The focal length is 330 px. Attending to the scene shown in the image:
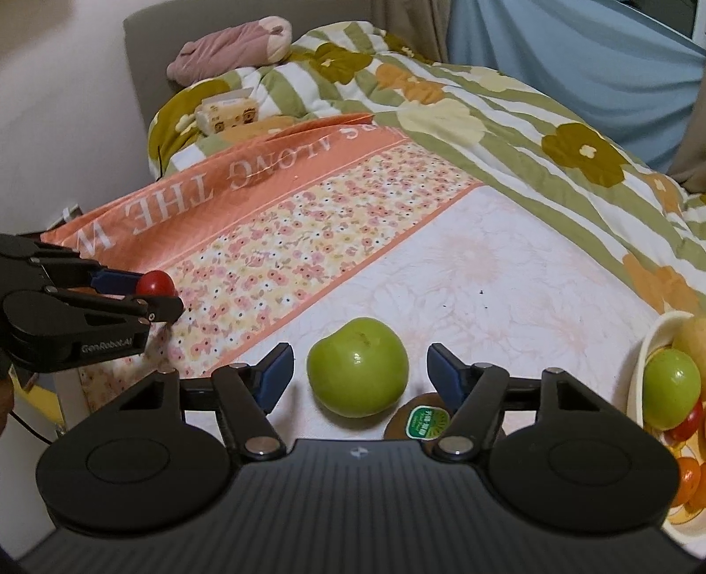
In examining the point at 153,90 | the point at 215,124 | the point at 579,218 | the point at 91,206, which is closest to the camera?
the point at 579,218

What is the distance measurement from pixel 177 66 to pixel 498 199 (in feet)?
3.295

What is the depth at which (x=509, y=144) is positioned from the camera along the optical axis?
0.721 metres

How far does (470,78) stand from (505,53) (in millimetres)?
351

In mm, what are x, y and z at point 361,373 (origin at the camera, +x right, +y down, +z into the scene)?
(2, 47, 151)

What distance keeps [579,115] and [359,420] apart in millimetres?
1470

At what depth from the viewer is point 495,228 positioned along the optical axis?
27.8 centimetres

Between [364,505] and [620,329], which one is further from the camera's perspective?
[620,329]

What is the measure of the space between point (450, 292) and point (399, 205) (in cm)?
10.2

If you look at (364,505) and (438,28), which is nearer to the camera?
(364,505)

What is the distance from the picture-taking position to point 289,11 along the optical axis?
3.134 feet

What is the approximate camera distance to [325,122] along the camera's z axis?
13.92 inches

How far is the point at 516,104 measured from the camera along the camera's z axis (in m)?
0.856

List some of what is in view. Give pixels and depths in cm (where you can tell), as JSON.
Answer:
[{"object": "green apple", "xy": [358, 372], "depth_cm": 15.1}, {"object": "brown kiwi", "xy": [422, 422], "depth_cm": 14.0}, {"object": "white fruit bowl", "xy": [639, 367]}]

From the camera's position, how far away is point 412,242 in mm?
264

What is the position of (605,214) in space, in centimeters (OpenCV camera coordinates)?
(55.3, -12.9, 57.2)

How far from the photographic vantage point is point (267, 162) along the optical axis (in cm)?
30.3

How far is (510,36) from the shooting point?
1.039m
